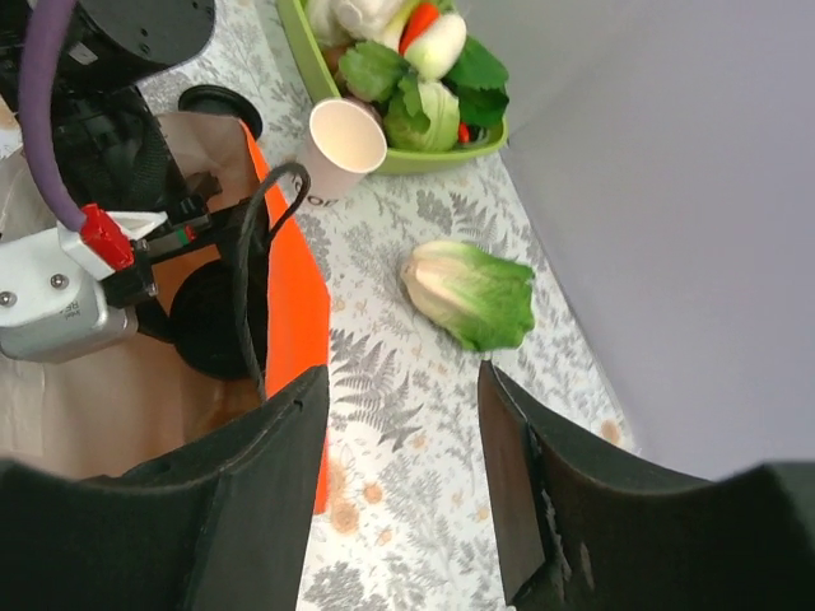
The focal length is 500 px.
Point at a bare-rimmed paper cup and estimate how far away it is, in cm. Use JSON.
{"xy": [347, 139], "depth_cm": 57.1}
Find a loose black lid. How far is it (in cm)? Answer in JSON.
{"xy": [219, 103], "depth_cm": 58.0}
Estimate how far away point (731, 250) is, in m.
0.613
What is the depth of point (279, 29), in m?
0.670
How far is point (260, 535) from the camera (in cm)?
8.1
